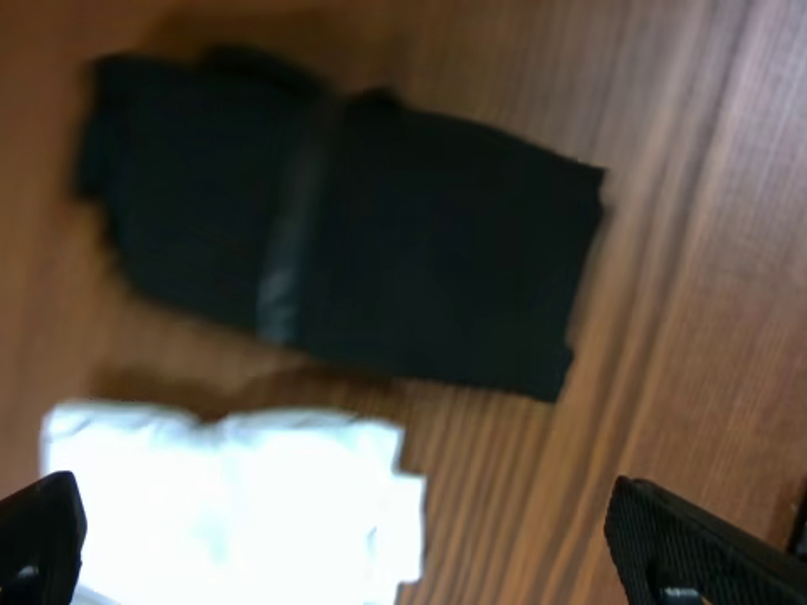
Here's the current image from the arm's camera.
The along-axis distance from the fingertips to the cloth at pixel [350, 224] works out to 136 mm.
